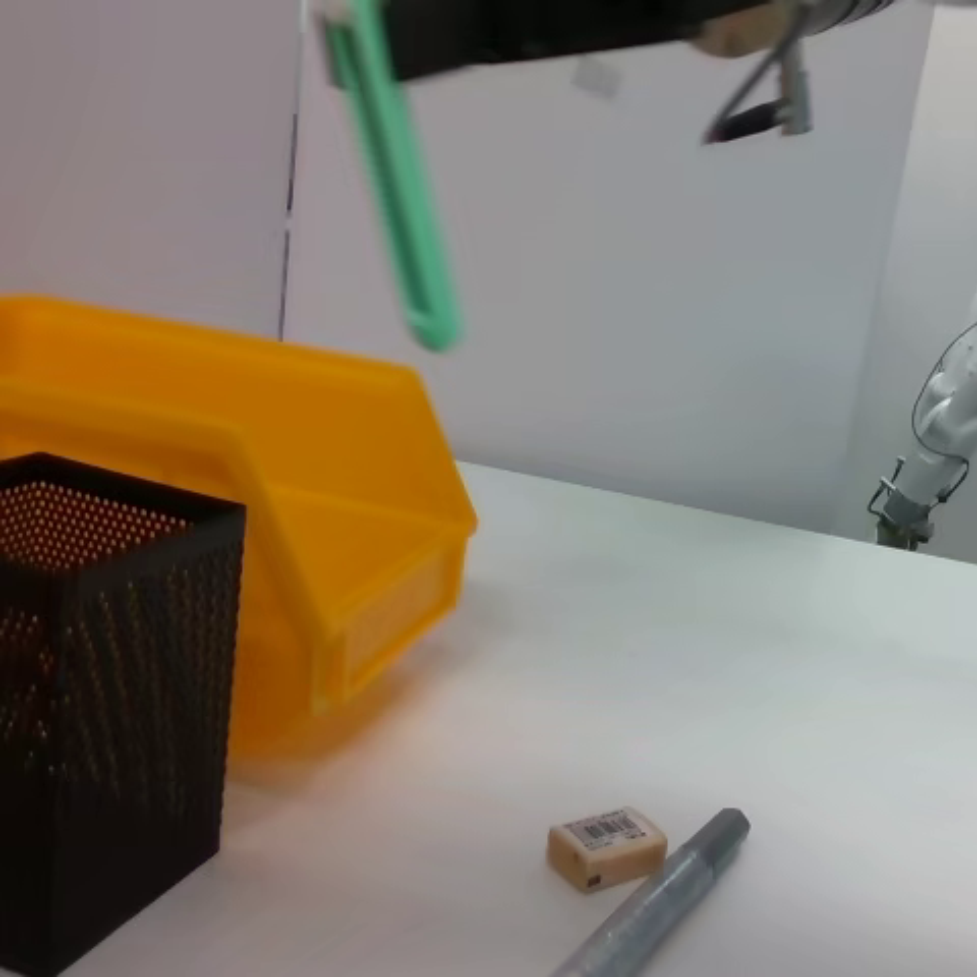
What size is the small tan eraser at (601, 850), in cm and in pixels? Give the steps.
Actual span ≈ 3.6 cm
Opposite edges: (551, 864), (664, 834)
Apparent span = sqrt((664 - 551)^2 + (864 - 834)^2) = 117 px
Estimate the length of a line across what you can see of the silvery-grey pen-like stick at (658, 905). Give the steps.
Actual span ≈ 1.5 cm
Opposite edges: (639, 886), (675, 922)
Apparent span = sqrt((675 - 639)^2 + (922 - 886)^2) = 51 px
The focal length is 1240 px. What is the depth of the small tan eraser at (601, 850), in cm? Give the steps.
Depth = focal length * actual span / apparent span = 1240 * 3.6 / 117 = 38.2 cm
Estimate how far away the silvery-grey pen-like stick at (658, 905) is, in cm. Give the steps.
Depth = focal length * actual span / apparent span = 1240 * 1.5 / 51 = 36.5 cm
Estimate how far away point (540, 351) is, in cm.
84.5
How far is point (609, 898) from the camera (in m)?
0.378
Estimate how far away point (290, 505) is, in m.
0.521
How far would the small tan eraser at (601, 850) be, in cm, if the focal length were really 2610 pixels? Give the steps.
Depth = focal length * actual span / apparent span = 2610 * 3.6 / 117 = 80.3 cm
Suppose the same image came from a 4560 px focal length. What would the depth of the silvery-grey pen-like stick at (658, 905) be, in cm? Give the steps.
Depth = focal length * actual span / apparent span = 4560 * 1.5 / 51 = 134.1 cm
